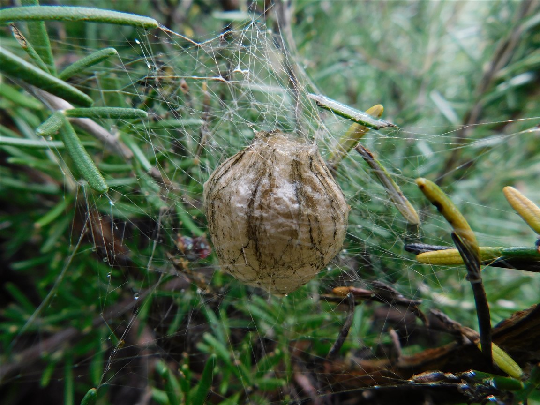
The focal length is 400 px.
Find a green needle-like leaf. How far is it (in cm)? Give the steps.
Pixel: (106, 113)
Edges: (65, 112), (147, 114)
Apparent size = √((147 - 65)² + (114 - 112)²) = 82 px
Physical size ≈ 1.2 cm
Depth = focal length × physical size / apparent size = 400 × 1.2 / 82 = 5.9 cm
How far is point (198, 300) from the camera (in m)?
0.081
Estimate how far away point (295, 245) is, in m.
0.055
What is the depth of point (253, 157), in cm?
5.9
